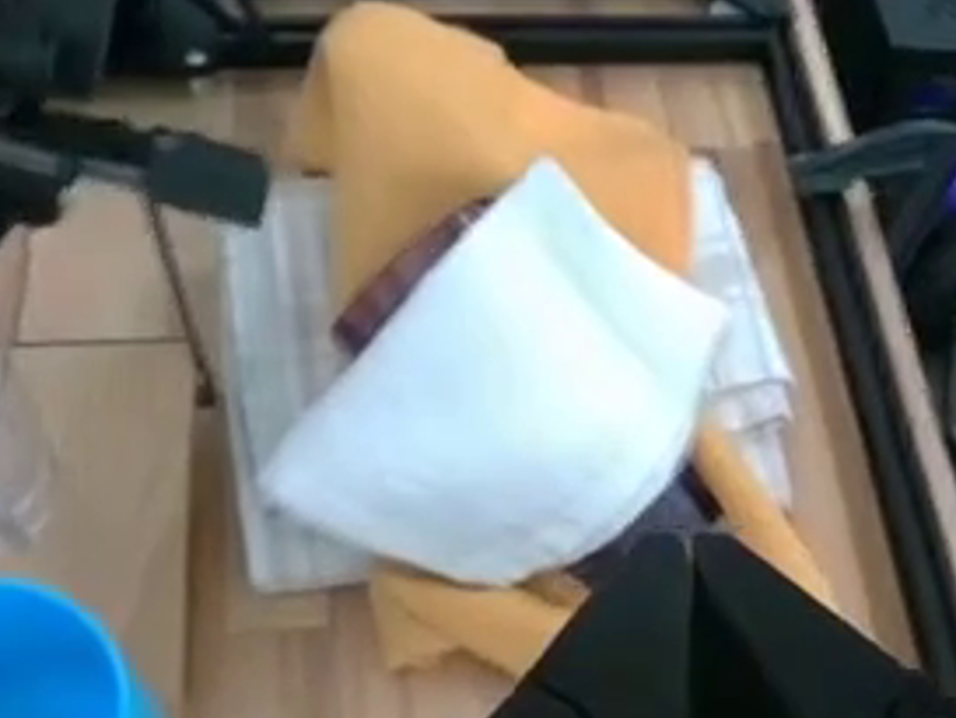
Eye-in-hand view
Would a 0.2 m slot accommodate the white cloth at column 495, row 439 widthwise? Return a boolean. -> True
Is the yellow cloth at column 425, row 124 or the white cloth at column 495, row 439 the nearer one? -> The white cloth.
